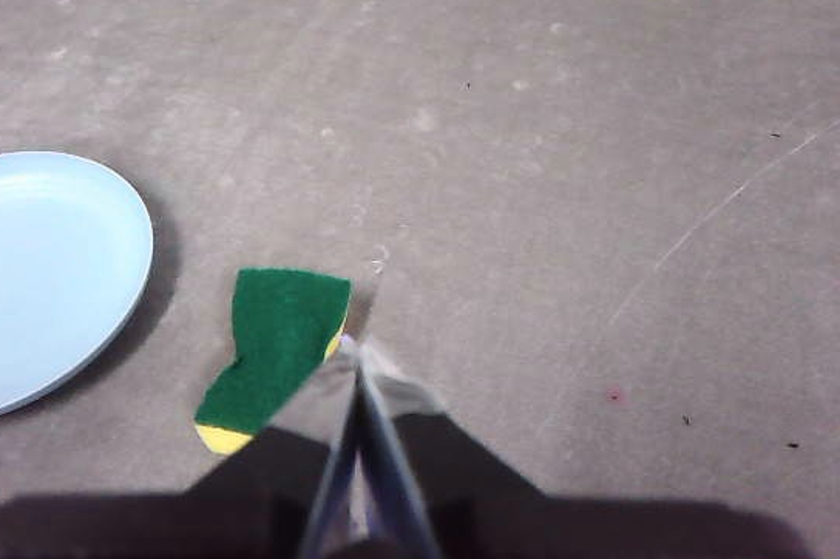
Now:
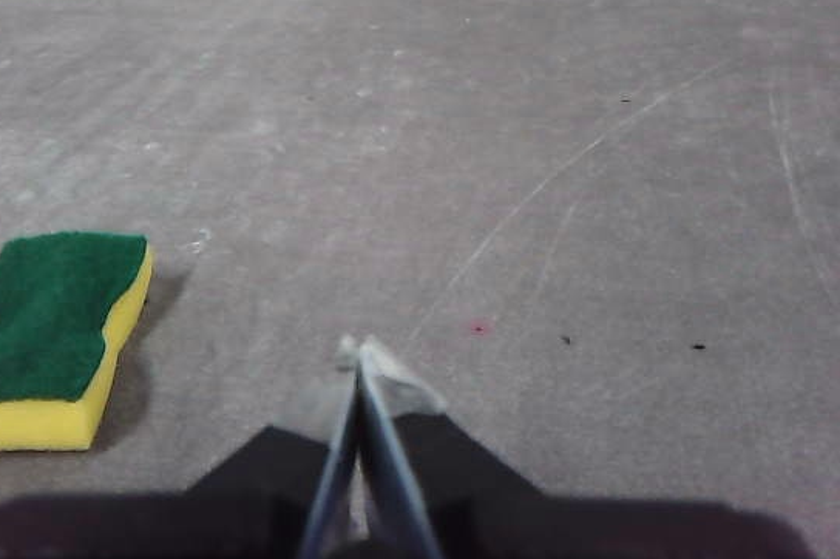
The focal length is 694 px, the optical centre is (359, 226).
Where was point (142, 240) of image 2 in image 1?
[347, 283]
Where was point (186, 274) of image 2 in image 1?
[371, 296]
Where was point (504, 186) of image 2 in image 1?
[648, 234]
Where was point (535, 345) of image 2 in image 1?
[659, 420]
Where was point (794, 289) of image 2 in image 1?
out of view
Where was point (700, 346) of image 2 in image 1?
[794, 445]
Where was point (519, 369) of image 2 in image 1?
[644, 443]
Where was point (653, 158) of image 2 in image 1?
[792, 220]
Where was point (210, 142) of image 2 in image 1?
[379, 135]
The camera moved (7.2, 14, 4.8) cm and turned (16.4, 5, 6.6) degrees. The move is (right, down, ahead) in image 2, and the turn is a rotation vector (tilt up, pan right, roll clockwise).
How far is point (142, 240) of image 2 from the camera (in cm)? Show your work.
Match in image 1: (347, 283)
Lens distortion: small
With the camera's turn undone = (347, 283) rotated by (-16.4, -5, -6.6) degrees = (302, 499)
Shift in y = 499 - 240 = 259 px
Pixels from centre = 499 - 226 = 273 px
Depth = (focal length × move down - pixels from centre × move ahead) / shift = (694 × 14 - 273 × 4.8) / 259 = (9716 - 1310.4) / 259 = 8405.6 / 259 = 32.5 cm
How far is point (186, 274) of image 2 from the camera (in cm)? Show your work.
Match in image 1: (371, 296)
Lens distortion: small
With the camera's turn undone = (371, 296) rotated by (-16.4, -5, -6.6) degrees = (329, 510)
Shift in y = 510 - 274 = 236 px
Pixels from centre = 510 - 226 = 284 px
Depth = (focal length × move down - pixels from centre × move ahead) / shift = (694 × 14 - 284 × 4.8) / 236 = (9716 - 1363.2) / 236 = 8352.8 / 236 = 35.4 cm
